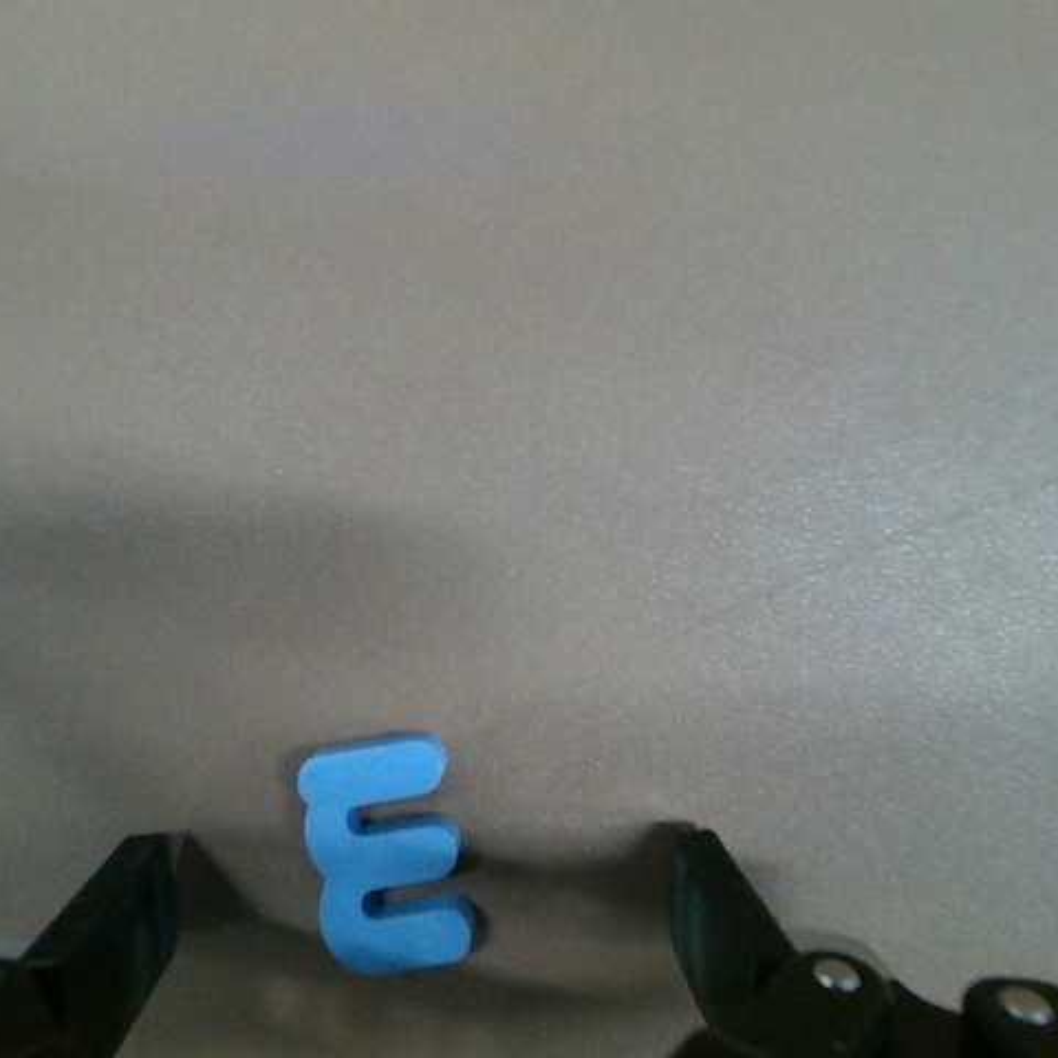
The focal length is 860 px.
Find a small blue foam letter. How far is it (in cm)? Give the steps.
Position in the image: (375, 935)
Opposite edges: (366, 740), (405, 971)
Size in the image = sqrt((405 - 366)^2 + (971 - 740)^2) = 234 px
Real size ≈ 3.8 cm
Depth = focal length * real size / size in the image = 860 * 3.8 / 234 = 14.0 cm
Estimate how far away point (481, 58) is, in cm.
15.6
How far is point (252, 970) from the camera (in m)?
0.150
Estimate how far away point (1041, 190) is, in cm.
14.9
